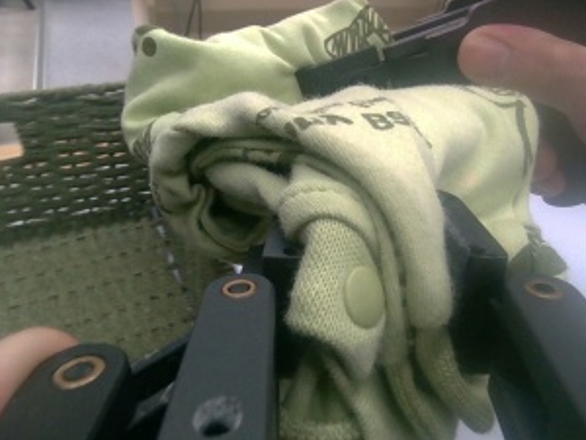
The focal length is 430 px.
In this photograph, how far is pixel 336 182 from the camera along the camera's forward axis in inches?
3.27

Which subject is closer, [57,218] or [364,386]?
[364,386]

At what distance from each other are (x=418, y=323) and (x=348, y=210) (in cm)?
2.5

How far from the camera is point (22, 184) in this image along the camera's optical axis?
0.341m

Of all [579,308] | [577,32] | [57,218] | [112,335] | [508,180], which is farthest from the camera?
[57,218]

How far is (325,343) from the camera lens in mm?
74

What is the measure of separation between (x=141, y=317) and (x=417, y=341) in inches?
10.44

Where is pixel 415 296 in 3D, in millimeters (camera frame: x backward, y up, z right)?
(-77, -14, 23)

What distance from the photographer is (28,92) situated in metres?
0.303

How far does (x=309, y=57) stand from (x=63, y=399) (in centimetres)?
18.3

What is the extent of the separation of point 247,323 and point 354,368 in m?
0.022

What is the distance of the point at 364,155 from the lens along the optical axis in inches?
3.16

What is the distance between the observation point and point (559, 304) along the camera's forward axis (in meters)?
0.066

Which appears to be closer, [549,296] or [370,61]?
[549,296]

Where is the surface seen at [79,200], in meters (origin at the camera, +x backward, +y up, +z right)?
(-0.371, 0.017, -0.180)

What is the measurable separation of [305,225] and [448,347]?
0.118 ft

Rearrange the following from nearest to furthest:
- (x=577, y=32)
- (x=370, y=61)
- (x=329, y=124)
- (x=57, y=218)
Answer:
(x=329, y=124)
(x=577, y=32)
(x=370, y=61)
(x=57, y=218)

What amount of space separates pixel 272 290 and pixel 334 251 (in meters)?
0.013

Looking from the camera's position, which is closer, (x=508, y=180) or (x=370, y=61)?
(x=508, y=180)

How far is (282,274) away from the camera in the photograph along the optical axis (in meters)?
0.080

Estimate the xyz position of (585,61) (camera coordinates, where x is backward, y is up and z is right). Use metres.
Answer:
(-0.136, 0.054, 0.099)

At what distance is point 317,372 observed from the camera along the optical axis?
79 mm

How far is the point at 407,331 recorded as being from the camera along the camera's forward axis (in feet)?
0.266
